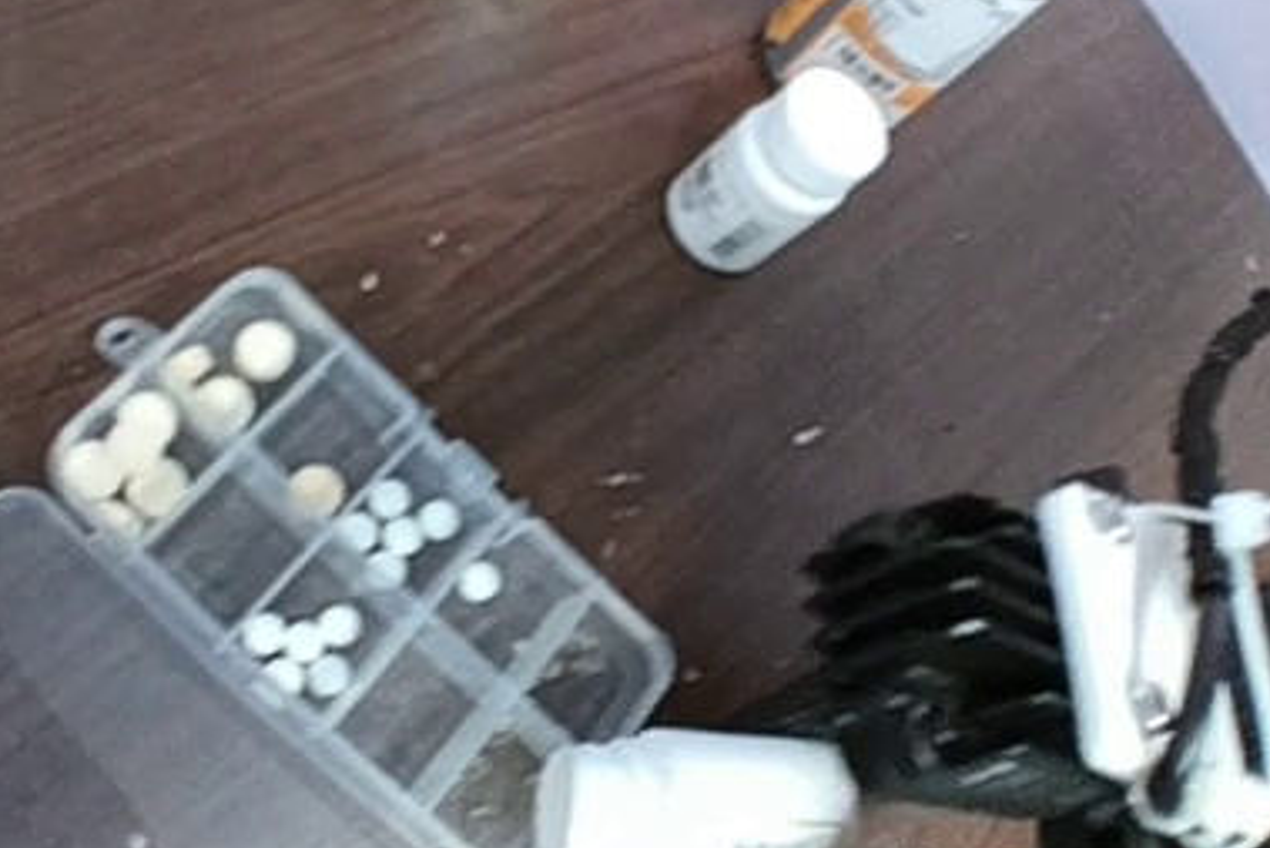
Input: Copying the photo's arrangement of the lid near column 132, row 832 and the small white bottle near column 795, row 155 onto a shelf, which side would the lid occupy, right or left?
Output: left
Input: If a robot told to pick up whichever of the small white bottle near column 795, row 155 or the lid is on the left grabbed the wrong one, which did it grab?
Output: the small white bottle
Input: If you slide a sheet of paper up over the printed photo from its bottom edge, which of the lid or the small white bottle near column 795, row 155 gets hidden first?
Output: the lid
